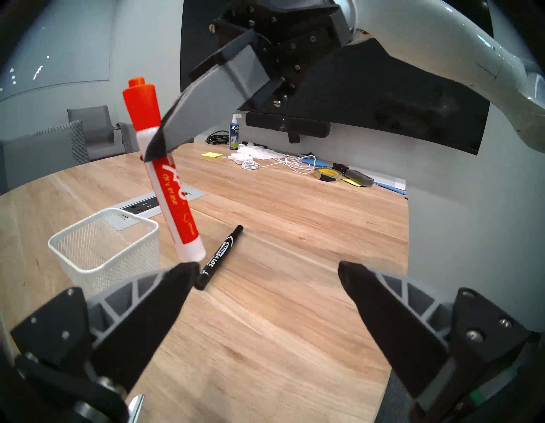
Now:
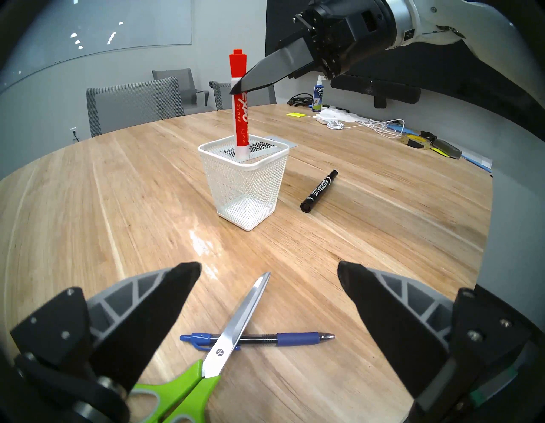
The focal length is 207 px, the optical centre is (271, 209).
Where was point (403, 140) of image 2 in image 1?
[316, 175]
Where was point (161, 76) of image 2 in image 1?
[75, 115]
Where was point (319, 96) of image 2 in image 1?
[235, 135]
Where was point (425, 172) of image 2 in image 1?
[336, 210]
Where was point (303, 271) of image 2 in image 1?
[190, 382]
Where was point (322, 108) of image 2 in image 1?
[240, 146]
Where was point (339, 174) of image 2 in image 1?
[245, 228]
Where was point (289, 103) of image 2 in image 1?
[207, 141]
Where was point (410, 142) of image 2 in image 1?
[322, 176]
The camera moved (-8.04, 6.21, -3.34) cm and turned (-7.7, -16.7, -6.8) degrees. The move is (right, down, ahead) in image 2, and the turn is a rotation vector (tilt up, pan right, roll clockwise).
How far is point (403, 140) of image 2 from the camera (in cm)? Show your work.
Same point in image 1: (316, 175)
Lens distortion: too large to triangulate
Depth ~ 73.8 cm
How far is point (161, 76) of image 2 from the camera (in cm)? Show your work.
Same point in image 1: (75, 115)
Lens distortion: too large to triangulate
Depth ~ 197.5 cm
